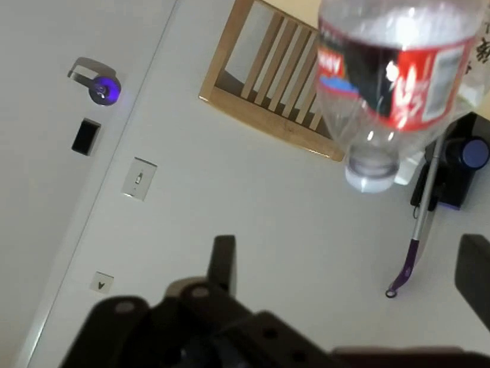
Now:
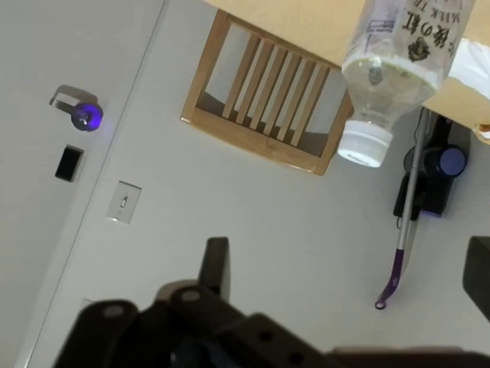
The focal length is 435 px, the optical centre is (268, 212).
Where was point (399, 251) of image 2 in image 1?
[414, 241]
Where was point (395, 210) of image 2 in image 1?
[412, 200]
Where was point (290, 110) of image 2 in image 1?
[310, 92]
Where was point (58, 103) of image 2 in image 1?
[76, 76]
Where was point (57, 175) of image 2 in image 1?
[74, 148]
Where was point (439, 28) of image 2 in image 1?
[484, 41]
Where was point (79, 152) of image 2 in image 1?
[96, 126]
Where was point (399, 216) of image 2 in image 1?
[416, 206]
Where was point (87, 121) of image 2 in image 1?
[104, 95]
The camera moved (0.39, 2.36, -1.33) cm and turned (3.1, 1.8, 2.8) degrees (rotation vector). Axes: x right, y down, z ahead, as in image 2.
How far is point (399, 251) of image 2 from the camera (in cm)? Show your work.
In image 1: (414, 241)
Lens distortion: small
Corrected for the turn = (414, 241) rotated by (-3.1, -1.8, -2.8) degrees = (401, 258)
Parallax in y = 258 − 251 = 7 px, too small to triangulate
Estimated depth ≈ 144.1 cm
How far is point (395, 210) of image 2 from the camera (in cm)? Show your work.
In image 1: (412, 200)
Lens distortion: small
Corrected for the turn = (412, 200) rotated by (-3.1, -1.8, -2.8) degrees = (397, 217)
Parallax in y = 217 − 210 = 7 px, too small to triangulate
Estimated depth ≈ 152.3 cm
